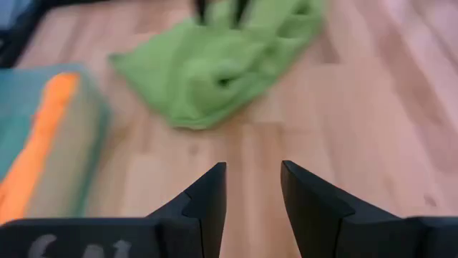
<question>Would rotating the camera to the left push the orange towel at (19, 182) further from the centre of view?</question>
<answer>no</answer>
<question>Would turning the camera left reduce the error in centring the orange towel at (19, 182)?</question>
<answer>yes</answer>
